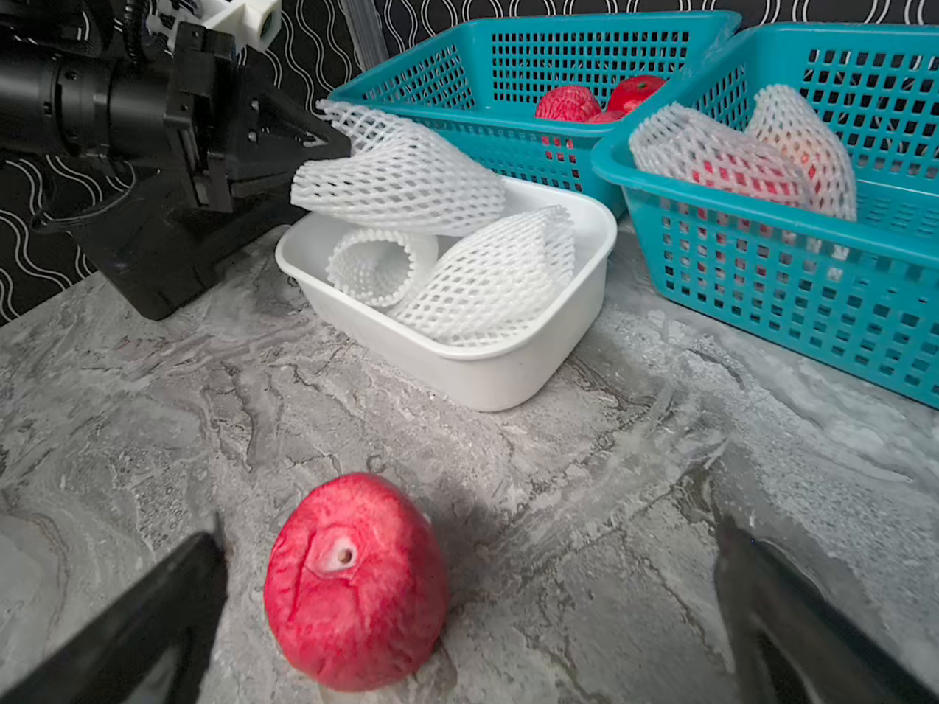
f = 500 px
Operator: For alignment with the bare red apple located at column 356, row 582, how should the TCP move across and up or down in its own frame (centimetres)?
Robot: left: 5 and down: 9
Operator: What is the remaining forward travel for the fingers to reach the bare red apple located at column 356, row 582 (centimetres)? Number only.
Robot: 6
